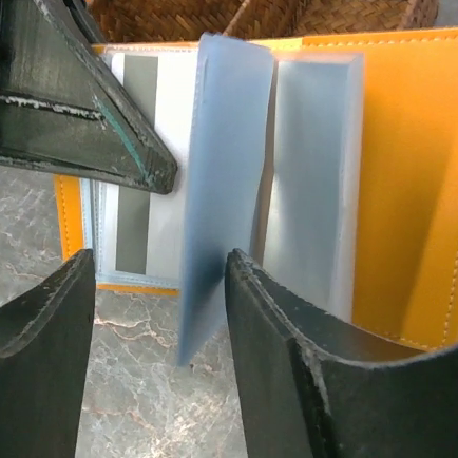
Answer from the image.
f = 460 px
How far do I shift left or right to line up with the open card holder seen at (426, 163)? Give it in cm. Right by 8.3 centimetres.
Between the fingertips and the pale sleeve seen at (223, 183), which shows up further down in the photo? The fingertips.
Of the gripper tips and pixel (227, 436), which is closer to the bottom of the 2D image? Pixel (227, 436).
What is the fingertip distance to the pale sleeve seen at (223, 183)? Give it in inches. Approximately 1.3 inches.
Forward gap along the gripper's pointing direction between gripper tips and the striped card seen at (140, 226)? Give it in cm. Approximately 2.7 centimetres.
